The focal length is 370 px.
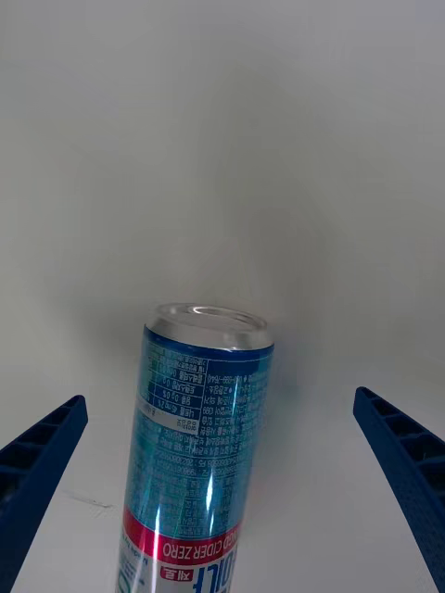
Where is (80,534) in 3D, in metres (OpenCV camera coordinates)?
(-0.082, 0.140, 0.214)

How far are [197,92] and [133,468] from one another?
0.17 metres

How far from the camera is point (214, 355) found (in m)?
0.12

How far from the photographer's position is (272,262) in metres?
0.17

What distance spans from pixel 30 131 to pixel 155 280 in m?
0.11

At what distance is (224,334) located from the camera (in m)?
0.13

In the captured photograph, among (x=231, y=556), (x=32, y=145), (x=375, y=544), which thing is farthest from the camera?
(x=32, y=145)

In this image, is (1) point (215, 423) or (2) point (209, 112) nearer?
(1) point (215, 423)

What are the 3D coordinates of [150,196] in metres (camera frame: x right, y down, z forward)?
(-0.033, -0.050, 0.178)

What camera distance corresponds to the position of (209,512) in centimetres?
13.6

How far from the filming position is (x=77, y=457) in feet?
0.68

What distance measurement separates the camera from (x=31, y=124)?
191 millimetres

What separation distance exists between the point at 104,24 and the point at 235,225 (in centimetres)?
11.8

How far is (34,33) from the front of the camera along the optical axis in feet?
0.60

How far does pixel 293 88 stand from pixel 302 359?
0.12 meters

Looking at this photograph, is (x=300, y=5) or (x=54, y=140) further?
(x=54, y=140)

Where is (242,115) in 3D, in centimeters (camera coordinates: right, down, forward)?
(1.1, -8.3, 16.3)

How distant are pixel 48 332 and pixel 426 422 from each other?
19.5 centimetres

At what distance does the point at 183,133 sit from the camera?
0.17m

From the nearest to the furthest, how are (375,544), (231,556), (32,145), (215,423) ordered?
(215,423) → (231,556) → (375,544) → (32,145)

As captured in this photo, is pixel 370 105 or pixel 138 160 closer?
pixel 370 105

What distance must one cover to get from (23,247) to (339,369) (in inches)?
6.99

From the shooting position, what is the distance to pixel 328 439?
0.557 ft
